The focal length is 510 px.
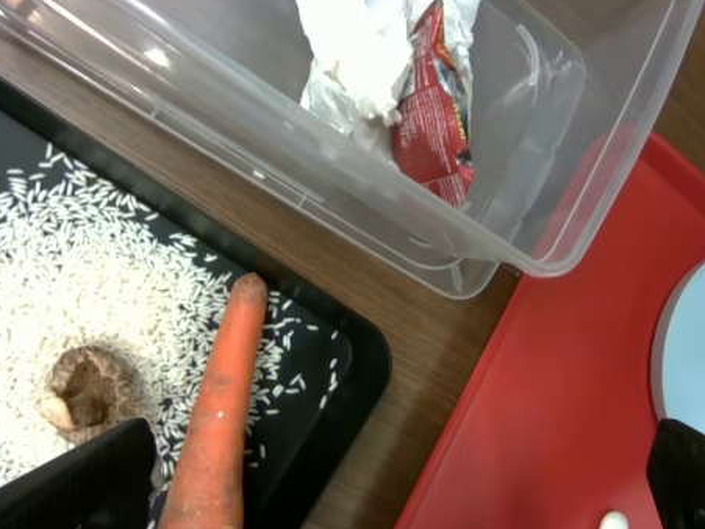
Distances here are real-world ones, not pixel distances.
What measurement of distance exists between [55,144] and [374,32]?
0.160m

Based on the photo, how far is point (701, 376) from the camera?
34.4 centimetres

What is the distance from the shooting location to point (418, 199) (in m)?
0.195

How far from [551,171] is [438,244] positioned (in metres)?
0.095

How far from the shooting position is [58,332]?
252 mm

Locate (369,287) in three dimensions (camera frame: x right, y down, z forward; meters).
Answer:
(0.011, 0.013, 0.293)

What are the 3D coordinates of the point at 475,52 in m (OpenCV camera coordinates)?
(0.077, -0.132, 0.309)

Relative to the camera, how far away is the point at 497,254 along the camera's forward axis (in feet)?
0.676

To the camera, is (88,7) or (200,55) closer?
(200,55)

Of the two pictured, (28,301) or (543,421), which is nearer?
(28,301)

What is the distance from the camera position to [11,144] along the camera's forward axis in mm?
252

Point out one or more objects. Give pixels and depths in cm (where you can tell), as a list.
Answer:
- black tray (329, 359): 28.3 cm
- clear tub (579, 140)
- rough brown scrap (85, 392): 23.2 cm
- red wrapper (435, 127): 24.2 cm

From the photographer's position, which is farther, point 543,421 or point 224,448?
point 543,421

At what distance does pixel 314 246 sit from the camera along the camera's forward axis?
0.938 ft

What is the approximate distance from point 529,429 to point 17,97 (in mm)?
320

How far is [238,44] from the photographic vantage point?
0.915ft

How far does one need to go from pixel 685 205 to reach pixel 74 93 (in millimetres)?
391

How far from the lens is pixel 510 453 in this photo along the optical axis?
12.11 inches
